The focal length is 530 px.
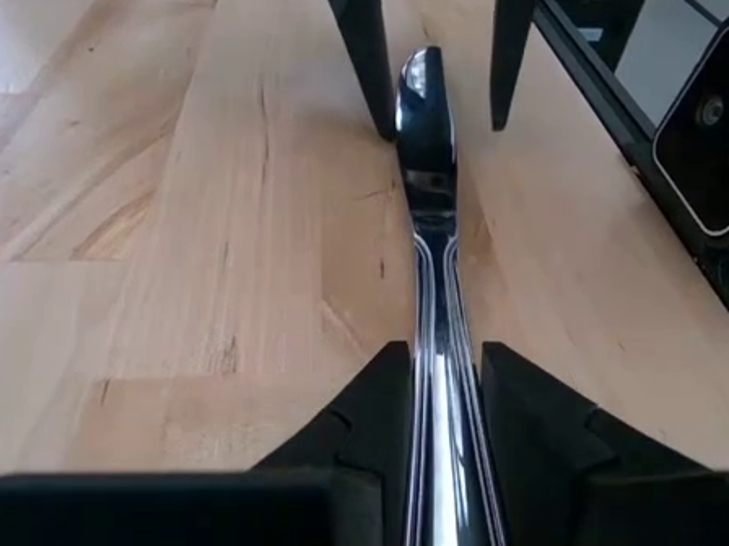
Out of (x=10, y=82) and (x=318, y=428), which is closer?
(x=318, y=428)

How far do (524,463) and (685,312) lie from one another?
0.058 meters

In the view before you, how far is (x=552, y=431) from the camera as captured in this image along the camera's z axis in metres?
0.066

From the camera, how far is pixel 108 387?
96mm

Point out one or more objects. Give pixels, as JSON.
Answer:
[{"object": "handle", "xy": [433, 387]}]

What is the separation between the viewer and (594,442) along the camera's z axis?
0.206ft

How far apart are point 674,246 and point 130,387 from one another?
11.8 cm

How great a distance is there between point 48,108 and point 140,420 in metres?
0.102

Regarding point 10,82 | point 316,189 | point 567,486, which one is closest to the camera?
point 567,486

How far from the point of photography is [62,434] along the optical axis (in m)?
0.090

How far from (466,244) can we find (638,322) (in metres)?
0.041

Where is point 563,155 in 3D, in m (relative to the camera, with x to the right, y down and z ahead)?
(0.054, -0.032, 0.140)

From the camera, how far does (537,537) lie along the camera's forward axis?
0.230 ft

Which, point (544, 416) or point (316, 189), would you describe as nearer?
point (544, 416)

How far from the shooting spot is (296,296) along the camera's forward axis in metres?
0.110

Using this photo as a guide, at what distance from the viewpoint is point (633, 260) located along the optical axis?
115mm

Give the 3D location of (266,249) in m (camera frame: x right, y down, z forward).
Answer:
(-0.022, -0.005, 0.119)

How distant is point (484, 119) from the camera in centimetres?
15.5
